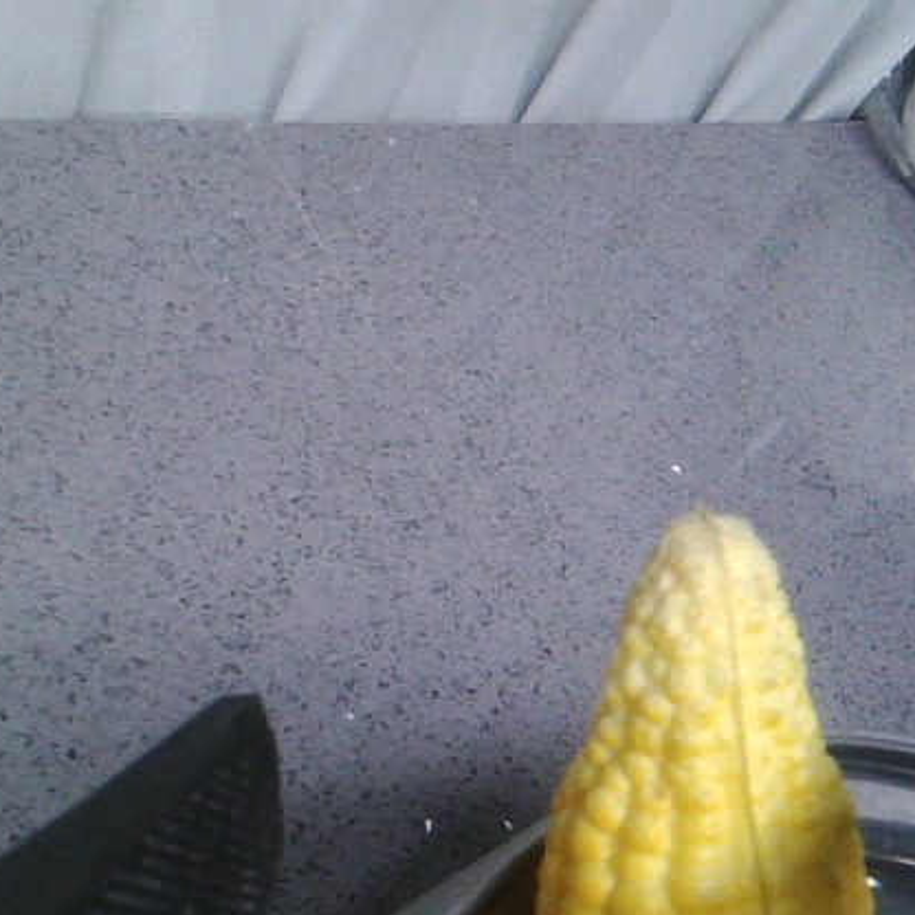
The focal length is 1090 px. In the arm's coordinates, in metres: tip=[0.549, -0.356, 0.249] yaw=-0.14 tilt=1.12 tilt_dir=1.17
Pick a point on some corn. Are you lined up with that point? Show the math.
Corn: at (707, 913)
Spot straight below the gripper: (614, 750)
Gap right in the picture ≈ 0.010 m
Gap up in the picture ≈ -0.017 m
Picture right, in the arm's axes = (cos(yaw), sin(yaw)) = (cos(-0.14), sin(-0.14)) = (0.990, -0.140)
Picture up, in the arm's axes = (-sin(yaw), cos(yaw)) = (0.140, 0.990)
Move = gap right · picture right + gap up · picture up = 0.010 · (0.990, -0.140) + (-0.017) · (0.140, 0.990) = (0.008, -0.018) m
Goal = tip + move = (0.549, -0.356) + (0.008, -0.018) = (0.557, -0.374) m
Distance to move = √(0.008² + (-0.018)²) = 0.01970 m
Lined up (within 0.02 m)? 0.01970 < 0.02, so yes
